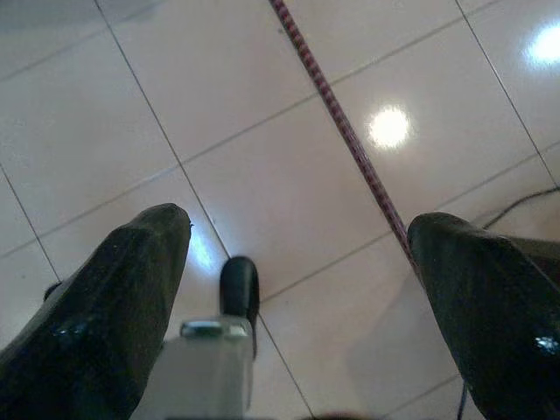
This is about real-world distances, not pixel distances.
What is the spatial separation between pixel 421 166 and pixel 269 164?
10.87 inches

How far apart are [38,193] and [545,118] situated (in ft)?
3.086

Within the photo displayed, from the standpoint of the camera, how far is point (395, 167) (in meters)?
0.641

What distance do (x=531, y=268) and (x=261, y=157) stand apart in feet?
1.946

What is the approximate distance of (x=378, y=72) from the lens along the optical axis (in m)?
0.642

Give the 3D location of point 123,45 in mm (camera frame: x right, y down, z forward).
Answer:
(-287, -292, 647)

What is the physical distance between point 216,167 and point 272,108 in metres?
0.148

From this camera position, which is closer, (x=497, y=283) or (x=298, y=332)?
(x=497, y=283)

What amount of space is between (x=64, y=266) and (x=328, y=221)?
48.6cm

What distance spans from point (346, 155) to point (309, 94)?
129mm

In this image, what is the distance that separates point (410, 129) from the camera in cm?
64.3

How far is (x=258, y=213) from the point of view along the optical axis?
64.5cm

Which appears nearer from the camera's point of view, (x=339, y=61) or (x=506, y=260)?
(x=506, y=260)

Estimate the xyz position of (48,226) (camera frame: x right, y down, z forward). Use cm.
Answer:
(-42.1, 3.8, 64.1)

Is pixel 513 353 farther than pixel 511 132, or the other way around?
pixel 511 132

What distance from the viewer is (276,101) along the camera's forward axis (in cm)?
64.4

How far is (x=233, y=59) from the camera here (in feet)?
2.115

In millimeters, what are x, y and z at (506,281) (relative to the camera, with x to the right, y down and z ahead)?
(40, 14, 63)

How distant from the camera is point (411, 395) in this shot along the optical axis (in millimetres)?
639

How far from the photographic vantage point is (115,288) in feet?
0.204

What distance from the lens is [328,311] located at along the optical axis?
0.645m
